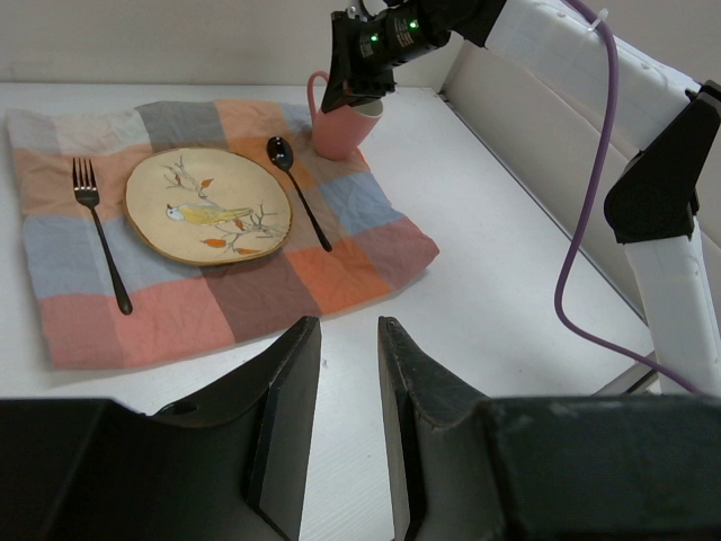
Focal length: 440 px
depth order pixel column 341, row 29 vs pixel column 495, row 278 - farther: pixel column 495, row 278
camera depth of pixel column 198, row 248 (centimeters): 50
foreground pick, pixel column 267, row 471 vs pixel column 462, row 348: pixel column 267, row 471
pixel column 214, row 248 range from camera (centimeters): 51
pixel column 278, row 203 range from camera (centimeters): 58
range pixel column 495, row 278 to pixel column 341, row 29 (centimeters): 40
